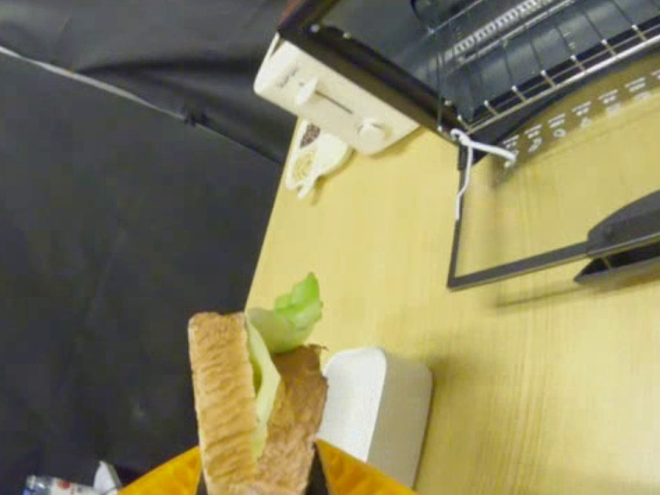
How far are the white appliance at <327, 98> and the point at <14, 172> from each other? 83.6 centimetres.
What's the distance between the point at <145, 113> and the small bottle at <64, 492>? 102.1 centimetres.
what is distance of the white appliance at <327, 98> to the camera 40.5 centimetres.
